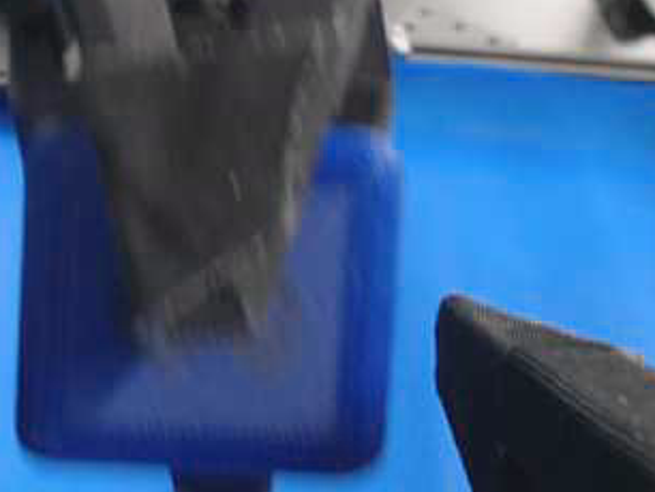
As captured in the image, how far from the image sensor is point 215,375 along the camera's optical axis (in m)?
0.144

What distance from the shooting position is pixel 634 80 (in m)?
0.673

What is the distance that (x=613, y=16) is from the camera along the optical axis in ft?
2.495

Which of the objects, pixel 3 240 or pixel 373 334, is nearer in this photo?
pixel 373 334

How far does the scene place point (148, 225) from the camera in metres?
0.136

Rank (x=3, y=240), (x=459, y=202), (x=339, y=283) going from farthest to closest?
(x=459, y=202)
(x=3, y=240)
(x=339, y=283)

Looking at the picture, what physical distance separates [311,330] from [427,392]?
396 mm

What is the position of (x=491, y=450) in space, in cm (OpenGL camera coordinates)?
(1.7, -2.2, -14.7)

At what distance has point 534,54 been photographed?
0.691m

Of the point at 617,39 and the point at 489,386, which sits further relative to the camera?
the point at 617,39

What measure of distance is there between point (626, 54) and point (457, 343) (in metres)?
0.605

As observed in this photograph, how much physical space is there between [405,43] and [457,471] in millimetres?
245

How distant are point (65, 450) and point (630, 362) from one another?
0.059m

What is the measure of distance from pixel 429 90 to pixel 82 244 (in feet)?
1.713

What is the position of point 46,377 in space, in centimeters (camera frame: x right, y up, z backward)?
(-3.0, -1.4, -14.3)

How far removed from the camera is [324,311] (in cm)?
14.4

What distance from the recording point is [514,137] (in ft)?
2.166

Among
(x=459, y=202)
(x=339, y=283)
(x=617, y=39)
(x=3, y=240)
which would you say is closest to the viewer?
(x=339, y=283)

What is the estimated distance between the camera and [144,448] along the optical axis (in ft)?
0.473

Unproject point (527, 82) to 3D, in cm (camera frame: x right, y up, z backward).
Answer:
(9.4, 7.7, -66.0)

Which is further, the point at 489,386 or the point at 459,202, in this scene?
the point at 459,202

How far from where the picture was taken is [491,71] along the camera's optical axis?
65.7cm

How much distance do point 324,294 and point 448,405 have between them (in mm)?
27
